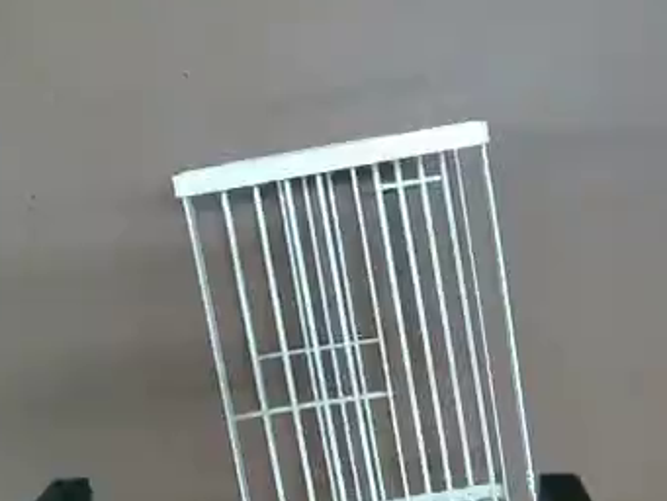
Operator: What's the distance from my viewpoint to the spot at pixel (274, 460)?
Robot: 59.0 cm
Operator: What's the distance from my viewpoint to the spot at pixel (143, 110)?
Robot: 59.0 cm
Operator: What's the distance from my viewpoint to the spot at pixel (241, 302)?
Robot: 60.0 cm
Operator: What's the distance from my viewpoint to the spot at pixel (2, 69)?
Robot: 58.9 cm
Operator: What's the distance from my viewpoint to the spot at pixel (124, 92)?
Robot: 58.9 cm
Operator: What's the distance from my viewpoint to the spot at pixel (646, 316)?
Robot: 60.0 cm
